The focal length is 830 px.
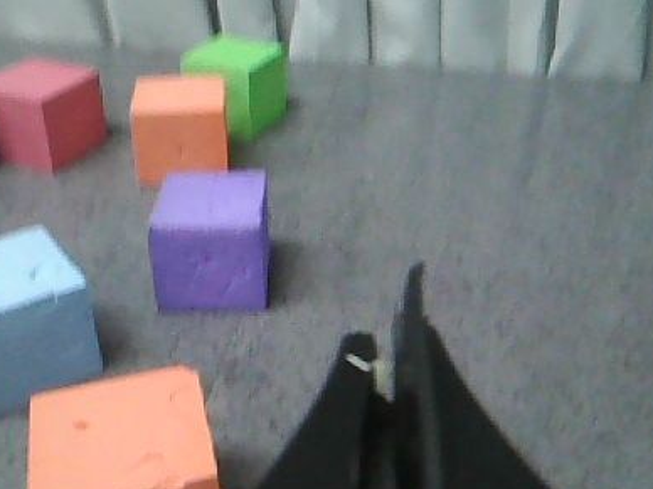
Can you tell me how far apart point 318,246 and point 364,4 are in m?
0.34

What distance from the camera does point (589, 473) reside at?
1.249 feet

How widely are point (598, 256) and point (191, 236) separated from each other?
0.832 ft

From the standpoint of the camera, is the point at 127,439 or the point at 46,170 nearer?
the point at 127,439

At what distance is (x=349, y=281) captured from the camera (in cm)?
49.5

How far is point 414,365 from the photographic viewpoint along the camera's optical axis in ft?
0.33

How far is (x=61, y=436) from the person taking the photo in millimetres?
321

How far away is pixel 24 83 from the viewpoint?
594 mm

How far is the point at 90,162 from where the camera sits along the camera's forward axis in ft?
2.02

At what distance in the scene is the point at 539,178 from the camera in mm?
597

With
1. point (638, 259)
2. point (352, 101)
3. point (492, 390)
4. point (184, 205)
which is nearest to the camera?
point (492, 390)

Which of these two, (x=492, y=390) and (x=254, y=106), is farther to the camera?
(x=254, y=106)

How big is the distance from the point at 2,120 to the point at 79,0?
10.97 inches

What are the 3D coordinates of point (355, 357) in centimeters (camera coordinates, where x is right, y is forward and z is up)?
(0.4, 10.5, -1.4)

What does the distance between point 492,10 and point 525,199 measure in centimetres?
25.9

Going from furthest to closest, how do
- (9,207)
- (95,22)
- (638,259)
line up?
1. (95,22)
2. (9,207)
3. (638,259)

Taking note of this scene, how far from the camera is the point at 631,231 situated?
1.771 feet

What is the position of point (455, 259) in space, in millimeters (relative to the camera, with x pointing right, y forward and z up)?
(80, 513, -9)

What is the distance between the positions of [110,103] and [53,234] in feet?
0.67

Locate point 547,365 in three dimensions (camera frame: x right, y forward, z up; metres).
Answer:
(0.116, 0.436, -0.063)

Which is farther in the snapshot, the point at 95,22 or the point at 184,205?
the point at 95,22

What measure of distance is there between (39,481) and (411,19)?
0.57m

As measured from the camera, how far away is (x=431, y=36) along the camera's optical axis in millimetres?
773
